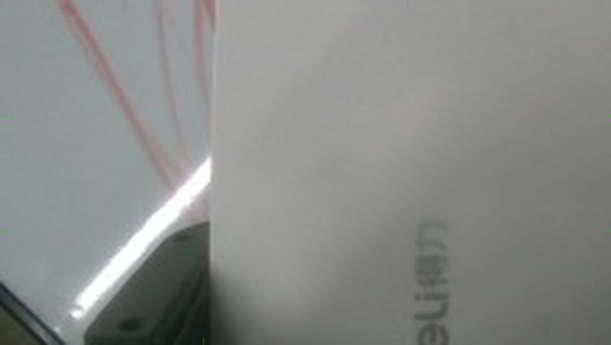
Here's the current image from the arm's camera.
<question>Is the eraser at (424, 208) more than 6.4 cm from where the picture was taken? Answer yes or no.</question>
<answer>Yes.</answer>
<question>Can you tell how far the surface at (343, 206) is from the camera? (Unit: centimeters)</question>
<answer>8.4 cm.</answer>
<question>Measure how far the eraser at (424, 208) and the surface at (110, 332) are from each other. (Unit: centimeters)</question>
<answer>4.3 cm.</answer>
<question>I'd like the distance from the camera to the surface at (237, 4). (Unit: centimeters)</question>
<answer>8.9 cm.</answer>
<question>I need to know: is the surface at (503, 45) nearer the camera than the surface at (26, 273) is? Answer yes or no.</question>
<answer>Yes.</answer>
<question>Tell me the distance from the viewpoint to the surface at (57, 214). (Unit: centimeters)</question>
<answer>11.8 cm.</answer>
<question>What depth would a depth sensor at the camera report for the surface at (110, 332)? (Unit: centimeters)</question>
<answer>6.9 cm.</answer>
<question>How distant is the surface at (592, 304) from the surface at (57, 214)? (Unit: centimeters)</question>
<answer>9.4 cm.</answer>
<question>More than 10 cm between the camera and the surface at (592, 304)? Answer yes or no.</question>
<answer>No.</answer>
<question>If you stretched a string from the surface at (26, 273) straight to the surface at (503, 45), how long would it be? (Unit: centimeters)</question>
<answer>9.3 cm.</answer>
